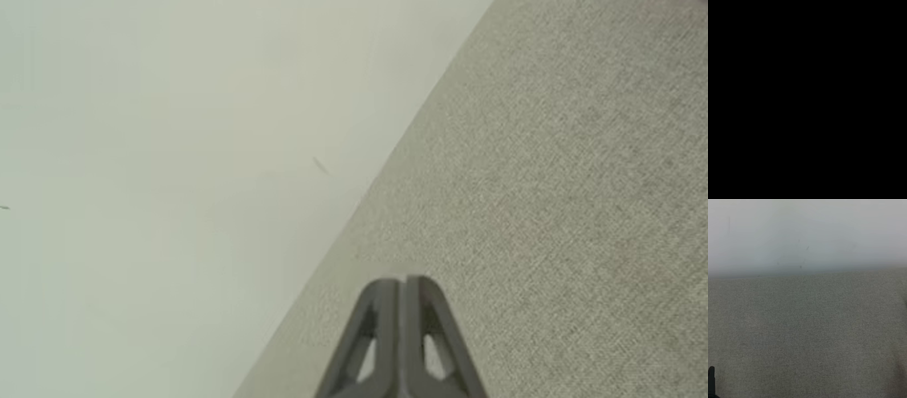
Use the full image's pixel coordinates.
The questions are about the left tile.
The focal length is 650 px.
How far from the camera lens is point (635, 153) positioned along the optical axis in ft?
0.809

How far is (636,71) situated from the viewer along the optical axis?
0.875 ft

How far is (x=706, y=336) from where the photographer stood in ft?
0.587

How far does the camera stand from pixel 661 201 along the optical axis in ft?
0.732

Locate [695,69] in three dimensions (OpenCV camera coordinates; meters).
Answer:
(0.128, -0.049, 0.240)

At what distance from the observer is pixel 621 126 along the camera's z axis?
0.857ft

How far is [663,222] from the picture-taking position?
21.7cm

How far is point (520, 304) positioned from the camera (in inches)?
10.36

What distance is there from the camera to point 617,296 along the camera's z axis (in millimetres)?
217

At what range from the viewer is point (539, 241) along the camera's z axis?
0.274 meters

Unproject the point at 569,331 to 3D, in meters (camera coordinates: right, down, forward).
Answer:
(0.079, 0.048, 0.231)

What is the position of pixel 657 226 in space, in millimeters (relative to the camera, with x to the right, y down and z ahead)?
(105, 9, 218)
